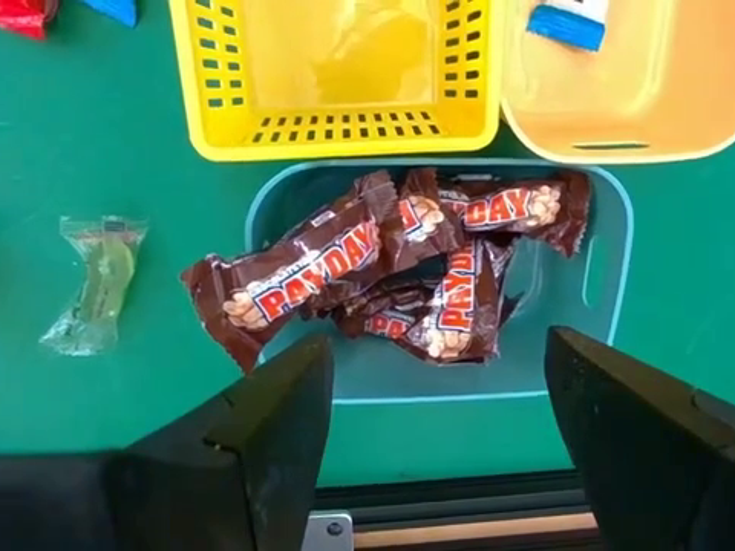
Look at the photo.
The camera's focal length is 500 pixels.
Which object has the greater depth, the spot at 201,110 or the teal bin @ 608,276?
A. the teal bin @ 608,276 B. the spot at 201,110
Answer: A
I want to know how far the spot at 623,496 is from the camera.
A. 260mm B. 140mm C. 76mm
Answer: C
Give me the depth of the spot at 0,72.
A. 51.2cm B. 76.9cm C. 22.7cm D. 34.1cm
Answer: C
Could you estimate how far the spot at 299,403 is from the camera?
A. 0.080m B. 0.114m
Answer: A
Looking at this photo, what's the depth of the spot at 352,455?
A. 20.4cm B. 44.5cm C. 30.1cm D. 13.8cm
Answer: C
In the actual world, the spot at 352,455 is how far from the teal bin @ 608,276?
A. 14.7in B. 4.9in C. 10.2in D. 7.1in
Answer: D
